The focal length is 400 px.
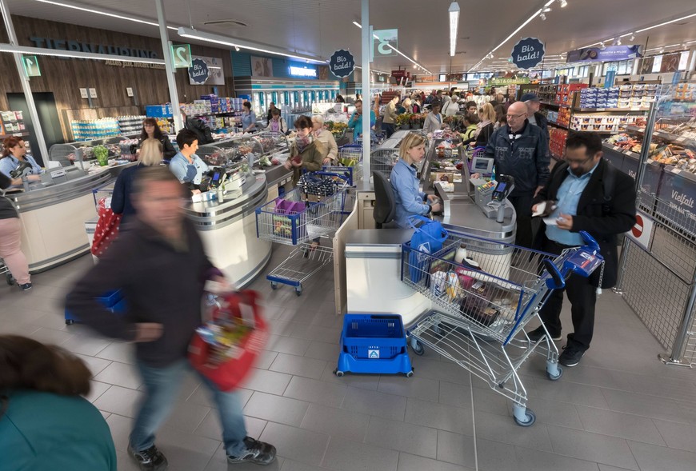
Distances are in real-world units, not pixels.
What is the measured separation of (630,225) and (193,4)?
32.2ft

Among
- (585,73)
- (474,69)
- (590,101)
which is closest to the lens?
(590,101)

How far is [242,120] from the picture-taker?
13.0m

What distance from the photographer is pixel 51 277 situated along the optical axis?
5352mm

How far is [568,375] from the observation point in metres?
3.34

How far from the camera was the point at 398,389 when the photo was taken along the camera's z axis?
3.22m

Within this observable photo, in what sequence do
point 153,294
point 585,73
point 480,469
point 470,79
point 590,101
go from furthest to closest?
point 470,79, point 585,73, point 590,101, point 480,469, point 153,294

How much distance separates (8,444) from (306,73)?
26093mm

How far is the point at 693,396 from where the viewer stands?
10.2 ft

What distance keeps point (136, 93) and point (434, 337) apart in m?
13.1

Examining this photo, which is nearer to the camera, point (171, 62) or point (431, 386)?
point (431, 386)

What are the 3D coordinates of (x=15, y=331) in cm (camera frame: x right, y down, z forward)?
(-344, 99, 416)

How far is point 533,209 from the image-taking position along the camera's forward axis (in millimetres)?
3248

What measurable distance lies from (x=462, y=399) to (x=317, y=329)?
1592mm

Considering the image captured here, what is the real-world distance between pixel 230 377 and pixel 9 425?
1.11 meters

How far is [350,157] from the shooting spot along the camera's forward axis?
8008 millimetres

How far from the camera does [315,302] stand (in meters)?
4.63

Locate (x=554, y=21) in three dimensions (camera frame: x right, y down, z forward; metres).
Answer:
(6.45, -6.69, 12.56)

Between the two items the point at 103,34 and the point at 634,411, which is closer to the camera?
the point at 634,411

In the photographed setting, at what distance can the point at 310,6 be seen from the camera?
9697 millimetres

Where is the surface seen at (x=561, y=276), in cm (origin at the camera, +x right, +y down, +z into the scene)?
(128, 24, 240)

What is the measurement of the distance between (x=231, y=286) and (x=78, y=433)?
3.94ft

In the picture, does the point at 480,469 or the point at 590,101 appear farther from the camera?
the point at 590,101
